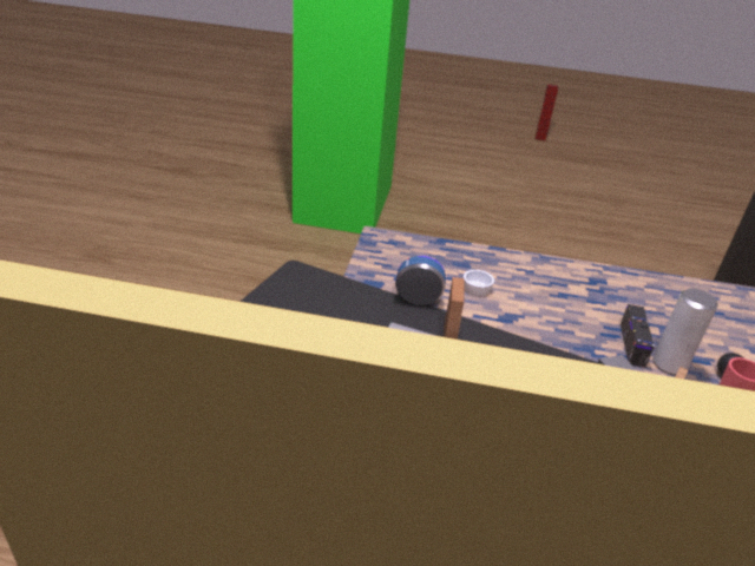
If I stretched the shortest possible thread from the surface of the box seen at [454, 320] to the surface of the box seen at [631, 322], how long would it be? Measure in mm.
Approx. 277 mm.
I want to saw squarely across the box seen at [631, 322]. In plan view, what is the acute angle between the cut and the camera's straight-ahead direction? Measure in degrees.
Approx. 78 deg.
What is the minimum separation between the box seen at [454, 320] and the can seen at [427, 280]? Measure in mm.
Approx. 49 mm.
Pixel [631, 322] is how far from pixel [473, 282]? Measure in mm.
Approx. 280 mm.
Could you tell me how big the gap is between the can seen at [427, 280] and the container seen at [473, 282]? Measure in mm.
Approx. 54 mm.
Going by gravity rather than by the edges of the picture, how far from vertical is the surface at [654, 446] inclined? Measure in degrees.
Approx. 0 deg.
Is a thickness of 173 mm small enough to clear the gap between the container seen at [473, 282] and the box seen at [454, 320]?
No.
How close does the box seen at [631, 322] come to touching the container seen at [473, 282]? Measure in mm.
Approx. 226 mm.
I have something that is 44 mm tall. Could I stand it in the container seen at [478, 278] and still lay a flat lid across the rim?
No.
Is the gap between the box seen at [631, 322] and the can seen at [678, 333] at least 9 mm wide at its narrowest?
Yes.
